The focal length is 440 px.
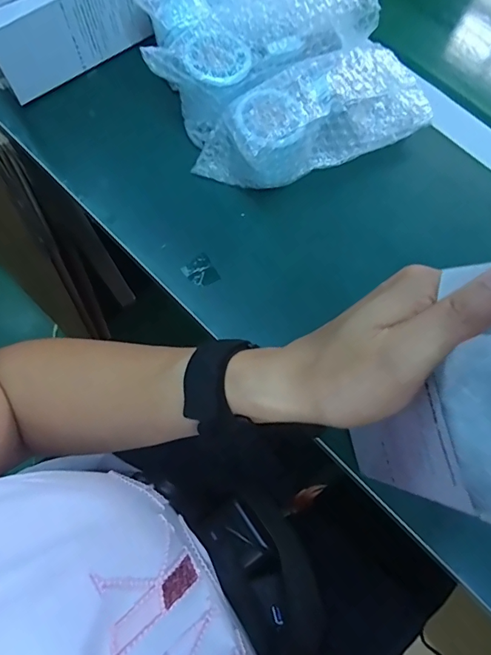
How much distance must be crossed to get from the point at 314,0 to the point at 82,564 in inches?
17.11

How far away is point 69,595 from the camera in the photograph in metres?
0.162

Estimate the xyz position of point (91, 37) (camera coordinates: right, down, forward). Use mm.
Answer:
(-144, -272, 413)

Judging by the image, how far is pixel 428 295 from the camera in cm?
18.7

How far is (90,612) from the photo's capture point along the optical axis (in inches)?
6.47

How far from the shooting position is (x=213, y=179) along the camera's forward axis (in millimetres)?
404

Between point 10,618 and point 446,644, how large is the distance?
768 millimetres

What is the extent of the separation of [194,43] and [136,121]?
93 mm

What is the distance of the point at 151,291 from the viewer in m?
0.730

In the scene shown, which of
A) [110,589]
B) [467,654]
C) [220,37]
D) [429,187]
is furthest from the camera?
[467,654]

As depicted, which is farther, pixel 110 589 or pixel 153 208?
pixel 153 208

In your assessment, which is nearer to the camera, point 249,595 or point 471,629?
point 249,595

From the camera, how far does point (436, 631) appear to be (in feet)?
2.292

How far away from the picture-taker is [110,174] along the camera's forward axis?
41.5cm

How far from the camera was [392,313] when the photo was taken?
0.187 meters

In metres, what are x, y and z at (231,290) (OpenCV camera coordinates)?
(-0.012, -0.031, 0.378)

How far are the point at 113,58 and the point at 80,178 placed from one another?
0.438ft

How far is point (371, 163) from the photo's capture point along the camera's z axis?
1.330ft

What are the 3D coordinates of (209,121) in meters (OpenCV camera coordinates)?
(-0.032, -0.182, 0.390)

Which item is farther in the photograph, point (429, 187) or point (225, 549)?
point (429, 187)

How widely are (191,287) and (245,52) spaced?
0.654 feet

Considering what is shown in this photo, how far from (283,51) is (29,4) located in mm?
213

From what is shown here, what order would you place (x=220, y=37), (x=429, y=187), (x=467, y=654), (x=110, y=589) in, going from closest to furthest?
(x=110, y=589) → (x=220, y=37) → (x=429, y=187) → (x=467, y=654)
